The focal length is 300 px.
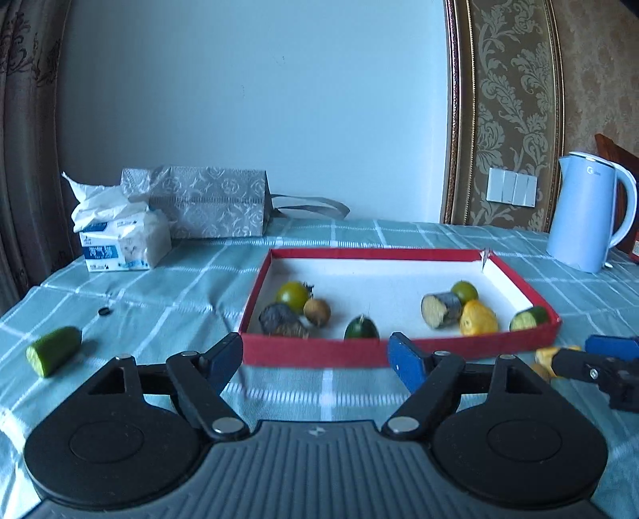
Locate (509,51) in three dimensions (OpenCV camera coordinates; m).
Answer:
(0.521, -0.583, 0.521)

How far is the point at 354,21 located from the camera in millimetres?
584

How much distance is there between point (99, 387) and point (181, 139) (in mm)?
832

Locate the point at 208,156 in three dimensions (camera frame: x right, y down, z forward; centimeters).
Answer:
(-29.9, -30.3, 75.0)

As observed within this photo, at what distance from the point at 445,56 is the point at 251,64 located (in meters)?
0.503

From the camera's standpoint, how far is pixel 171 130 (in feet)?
2.359

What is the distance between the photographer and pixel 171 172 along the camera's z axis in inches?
18.79

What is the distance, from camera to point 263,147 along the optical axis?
0.739 metres

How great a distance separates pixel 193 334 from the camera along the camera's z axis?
10.57 inches

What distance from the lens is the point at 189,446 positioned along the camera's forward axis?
0.165 ft

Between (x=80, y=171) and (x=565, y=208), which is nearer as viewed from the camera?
(x=565, y=208)

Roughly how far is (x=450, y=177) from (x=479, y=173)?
3.62 inches

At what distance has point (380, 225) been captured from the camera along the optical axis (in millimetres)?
610

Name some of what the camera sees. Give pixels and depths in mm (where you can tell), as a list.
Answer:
- tissue pack [120, 235]: 367 mm
- silver bag [208, 201]: 499 mm
- small brown fruit [316, 311]: 279 mm
- green tomato [294, 296]: 293 mm
- red tray [359, 353]: 225 mm
- small black ring [104, 311]

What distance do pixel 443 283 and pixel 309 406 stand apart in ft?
0.827

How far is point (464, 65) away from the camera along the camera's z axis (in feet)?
1.803

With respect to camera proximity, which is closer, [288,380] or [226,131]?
[288,380]

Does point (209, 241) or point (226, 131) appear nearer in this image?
point (209, 241)
